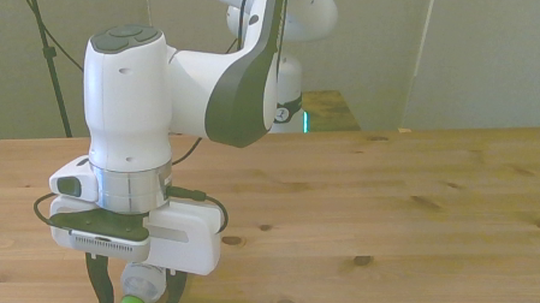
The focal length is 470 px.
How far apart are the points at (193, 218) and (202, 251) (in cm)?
4.0
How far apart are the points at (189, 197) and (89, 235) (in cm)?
13.2
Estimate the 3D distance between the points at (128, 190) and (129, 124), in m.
0.070
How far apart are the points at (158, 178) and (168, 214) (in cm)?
4.3
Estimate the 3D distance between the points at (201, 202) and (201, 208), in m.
0.007
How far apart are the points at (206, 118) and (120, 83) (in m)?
0.106
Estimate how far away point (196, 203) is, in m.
0.496
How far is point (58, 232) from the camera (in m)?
0.550
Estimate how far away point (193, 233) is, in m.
0.494
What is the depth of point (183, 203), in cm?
50.0
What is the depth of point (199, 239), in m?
0.494
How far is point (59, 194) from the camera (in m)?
0.517
